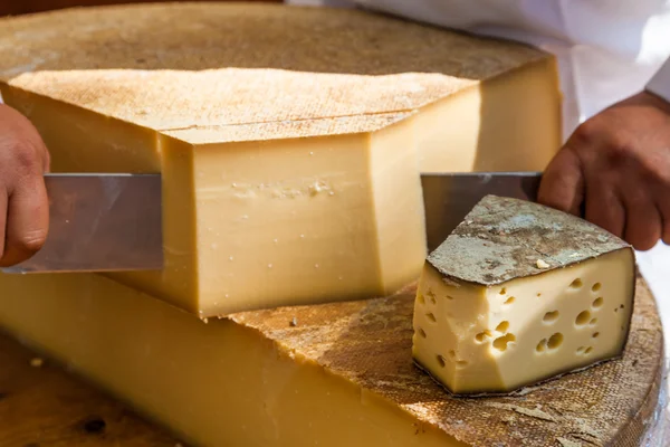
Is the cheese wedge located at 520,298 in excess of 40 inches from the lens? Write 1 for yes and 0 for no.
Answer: 0
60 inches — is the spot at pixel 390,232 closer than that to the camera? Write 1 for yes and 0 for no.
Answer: 1
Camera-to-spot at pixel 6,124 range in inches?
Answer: Estimated at 31.3 inches.
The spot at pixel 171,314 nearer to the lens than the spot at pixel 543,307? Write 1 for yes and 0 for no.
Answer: 0
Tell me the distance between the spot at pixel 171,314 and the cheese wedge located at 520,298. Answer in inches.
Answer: Roughly 9.9 inches in a straight line.
